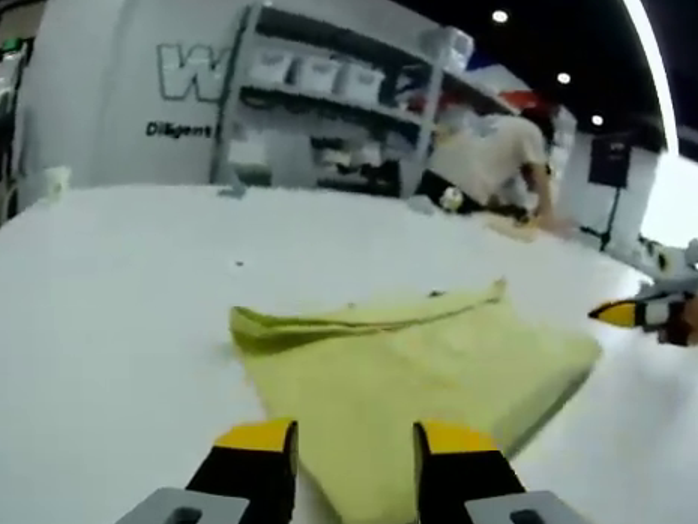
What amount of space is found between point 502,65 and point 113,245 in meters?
4.718

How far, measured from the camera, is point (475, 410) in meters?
0.201

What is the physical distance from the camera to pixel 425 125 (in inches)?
92.89

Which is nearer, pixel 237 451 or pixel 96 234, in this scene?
pixel 237 451

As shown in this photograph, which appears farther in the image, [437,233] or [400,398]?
[437,233]

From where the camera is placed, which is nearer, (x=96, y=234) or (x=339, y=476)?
(x=339, y=476)

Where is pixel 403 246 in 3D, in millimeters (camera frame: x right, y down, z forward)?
(100, -28, 584)

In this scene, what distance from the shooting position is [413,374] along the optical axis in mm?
234

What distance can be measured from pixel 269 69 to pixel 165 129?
0.956 meters

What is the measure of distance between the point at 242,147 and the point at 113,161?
1151 millimetres

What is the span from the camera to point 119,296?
25.7 centimetres

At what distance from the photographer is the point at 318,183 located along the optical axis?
6.895 feet

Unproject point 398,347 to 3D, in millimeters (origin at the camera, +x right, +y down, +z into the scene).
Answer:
(43, 73, 266)

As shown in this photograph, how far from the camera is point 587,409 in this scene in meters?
0.212

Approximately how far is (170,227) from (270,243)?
180 mm

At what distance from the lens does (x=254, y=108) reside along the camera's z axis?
7.541ft

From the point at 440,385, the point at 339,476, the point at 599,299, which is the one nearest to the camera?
the point at 339,476

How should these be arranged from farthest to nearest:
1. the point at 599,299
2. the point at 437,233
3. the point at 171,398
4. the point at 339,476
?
the point at 437,233, the point at 599,299, the point at 171,398, the point at 339,476

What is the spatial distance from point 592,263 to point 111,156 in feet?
9.772

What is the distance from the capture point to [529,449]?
0.170m

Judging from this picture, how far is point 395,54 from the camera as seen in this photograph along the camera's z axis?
2.259 metres

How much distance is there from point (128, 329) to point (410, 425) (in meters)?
0.233

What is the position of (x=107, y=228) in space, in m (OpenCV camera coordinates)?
(-0.400, -0.062, 0.416)
